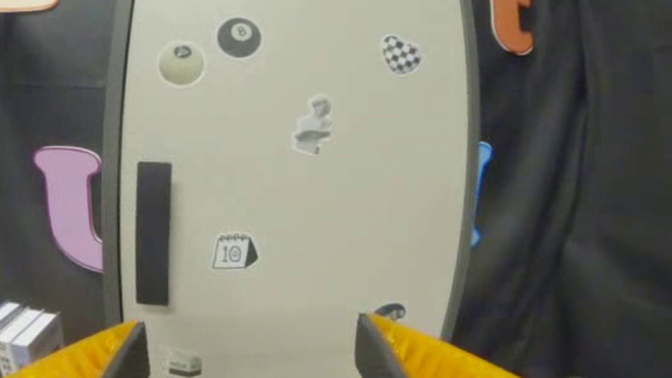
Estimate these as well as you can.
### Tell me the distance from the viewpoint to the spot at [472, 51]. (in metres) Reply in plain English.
The distance from the camera to the spot at [472, 51] is 0.397 metres.

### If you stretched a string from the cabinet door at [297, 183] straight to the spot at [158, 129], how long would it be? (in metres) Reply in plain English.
The spot at [158, 129] lies at a distance from the cabinet door at [297, 183] of about 0.132 metres.

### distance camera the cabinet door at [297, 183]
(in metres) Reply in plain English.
From the viewpoint of this photo, the cabinet door at [297, 183] is 0.363 metres away.

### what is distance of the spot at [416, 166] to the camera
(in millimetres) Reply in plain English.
In this image, the depth of the spot at [416, 166] is roughly 393 millimetres.

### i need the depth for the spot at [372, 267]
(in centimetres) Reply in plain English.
Looking through the camera, the spot at [372, 267] is about 39.7 centimetres away.

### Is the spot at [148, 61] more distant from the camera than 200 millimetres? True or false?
True

